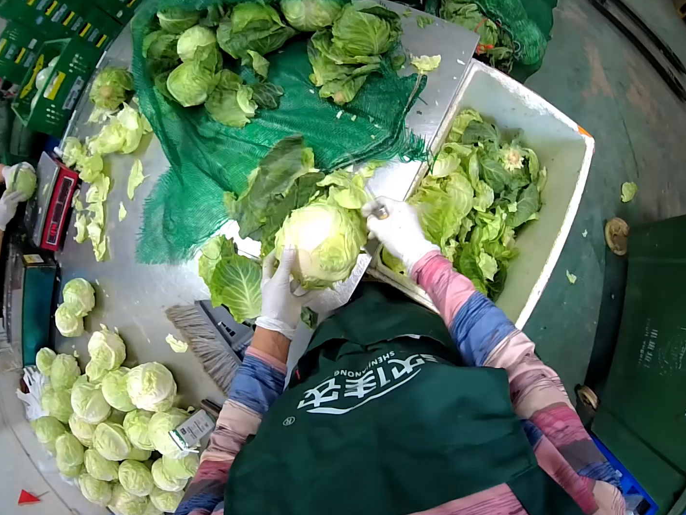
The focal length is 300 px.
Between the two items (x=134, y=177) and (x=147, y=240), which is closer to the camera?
(x=147, y=240)

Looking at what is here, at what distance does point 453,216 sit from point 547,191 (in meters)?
0.409

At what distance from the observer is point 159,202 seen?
617 mm

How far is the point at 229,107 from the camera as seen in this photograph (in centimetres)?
61.4

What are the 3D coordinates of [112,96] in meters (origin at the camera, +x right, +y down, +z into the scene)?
(-0.709, -0.500, 0.610)

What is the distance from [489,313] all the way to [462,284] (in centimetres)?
5.5

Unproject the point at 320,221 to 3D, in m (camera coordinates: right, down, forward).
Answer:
(-0.034, -0.054, 0.447)

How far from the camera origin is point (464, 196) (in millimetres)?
743

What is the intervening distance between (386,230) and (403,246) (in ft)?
0.119

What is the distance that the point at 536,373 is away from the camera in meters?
0.271

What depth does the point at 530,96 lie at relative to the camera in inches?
24.07

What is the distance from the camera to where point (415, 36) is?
0.553 m

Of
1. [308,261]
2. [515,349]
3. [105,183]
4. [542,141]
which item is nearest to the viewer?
[515,349]

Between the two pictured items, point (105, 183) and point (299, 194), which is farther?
point (105, 183)

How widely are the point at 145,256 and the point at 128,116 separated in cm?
45.0

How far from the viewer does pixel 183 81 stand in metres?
0.527

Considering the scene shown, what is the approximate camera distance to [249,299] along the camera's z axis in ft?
1.947

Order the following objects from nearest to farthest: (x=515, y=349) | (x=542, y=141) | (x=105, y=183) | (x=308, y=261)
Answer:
(x=515, y=349) < (x=308, y=261) < (x=105, y=183) < (x=542, y=141)

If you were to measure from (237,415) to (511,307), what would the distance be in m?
0.670

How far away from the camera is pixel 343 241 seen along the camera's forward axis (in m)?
0.449

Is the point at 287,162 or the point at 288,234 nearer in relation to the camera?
the point at 288,234

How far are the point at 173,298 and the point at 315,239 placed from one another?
17.11 inches

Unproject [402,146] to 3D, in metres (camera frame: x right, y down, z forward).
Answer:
(0.118, -0.216, 0.550)
